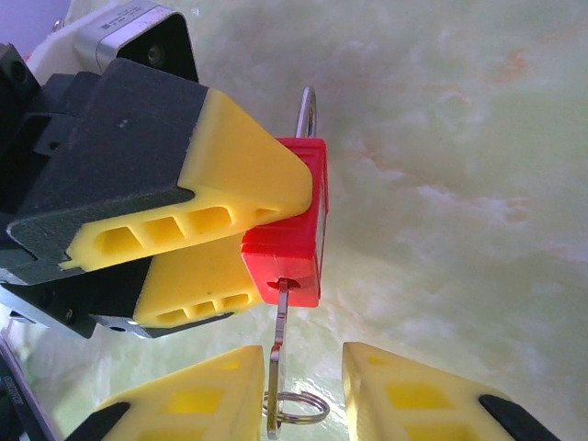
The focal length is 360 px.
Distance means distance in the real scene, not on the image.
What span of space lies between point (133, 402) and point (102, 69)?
12.5 cm

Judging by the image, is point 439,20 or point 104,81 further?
point 439,20

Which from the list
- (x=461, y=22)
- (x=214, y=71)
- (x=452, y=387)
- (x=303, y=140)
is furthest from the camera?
(x=214, y=71)

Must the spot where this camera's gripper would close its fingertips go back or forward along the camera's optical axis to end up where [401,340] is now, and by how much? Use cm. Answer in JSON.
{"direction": "forward", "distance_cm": 5.1}

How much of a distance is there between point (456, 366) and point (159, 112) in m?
0.130

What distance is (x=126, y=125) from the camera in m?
0.088

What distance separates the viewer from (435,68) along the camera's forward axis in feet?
0.516

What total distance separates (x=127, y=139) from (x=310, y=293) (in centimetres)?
6.9

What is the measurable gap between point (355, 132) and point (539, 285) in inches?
3.97

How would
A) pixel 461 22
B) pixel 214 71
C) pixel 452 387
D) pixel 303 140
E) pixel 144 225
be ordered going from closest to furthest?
1. pixel 452 387
2. pixel 144 225
3. pixel 303 140
4. pixel 461 22
5. pixel 214 71

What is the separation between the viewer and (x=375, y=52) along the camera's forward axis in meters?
0.177

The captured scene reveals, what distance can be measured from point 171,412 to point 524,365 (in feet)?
0.373

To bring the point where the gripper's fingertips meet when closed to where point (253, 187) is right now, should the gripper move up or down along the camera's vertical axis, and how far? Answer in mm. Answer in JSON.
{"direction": "up", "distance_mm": 45}

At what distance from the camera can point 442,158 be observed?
0.149m

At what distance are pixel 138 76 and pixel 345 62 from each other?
4.74 inches

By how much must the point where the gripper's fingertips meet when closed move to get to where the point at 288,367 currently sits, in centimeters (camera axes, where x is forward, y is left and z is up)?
(7.9, 0.5, -3.4)

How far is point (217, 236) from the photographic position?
0.322 ft

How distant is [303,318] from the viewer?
172 mm

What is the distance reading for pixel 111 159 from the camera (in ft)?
0.268

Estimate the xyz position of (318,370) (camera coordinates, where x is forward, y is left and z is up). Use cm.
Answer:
(16.3, -1.0, -6.8)

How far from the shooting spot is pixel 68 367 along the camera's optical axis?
292mm

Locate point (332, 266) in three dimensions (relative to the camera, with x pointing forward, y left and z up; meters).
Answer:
(0.169, -0.017, -0.021)

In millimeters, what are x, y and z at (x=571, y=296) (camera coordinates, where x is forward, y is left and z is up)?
(116, -90, -25)

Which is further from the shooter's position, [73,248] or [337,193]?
[337,193]

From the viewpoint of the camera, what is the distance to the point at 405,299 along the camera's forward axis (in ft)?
0.480

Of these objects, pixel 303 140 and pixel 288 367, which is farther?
pixel 288 367

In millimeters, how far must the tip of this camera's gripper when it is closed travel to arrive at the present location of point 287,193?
44
